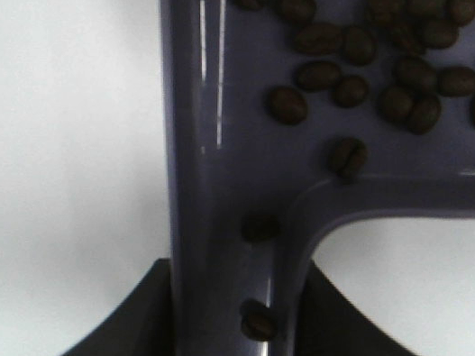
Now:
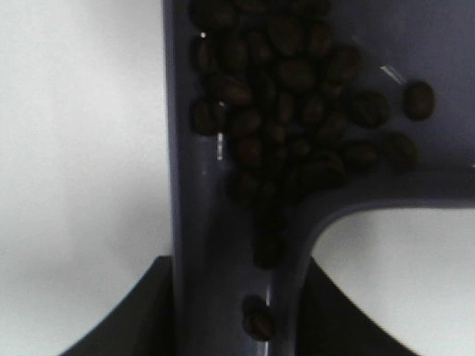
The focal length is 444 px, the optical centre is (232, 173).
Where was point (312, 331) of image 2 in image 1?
on the gripper
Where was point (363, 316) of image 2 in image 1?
on the gripper
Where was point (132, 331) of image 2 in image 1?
on the gripper
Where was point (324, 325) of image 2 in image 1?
on the gripper
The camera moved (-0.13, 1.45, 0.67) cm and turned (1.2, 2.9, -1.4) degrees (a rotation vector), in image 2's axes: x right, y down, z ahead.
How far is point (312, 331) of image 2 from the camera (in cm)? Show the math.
In image 1: it moves with the camera, so can't triangulate
Depth by eye: about 9.3 cm
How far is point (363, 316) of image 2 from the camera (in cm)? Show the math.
In image 1: it moves with the camera, so can't triangulate
Depth by eye: about 8.8 cm
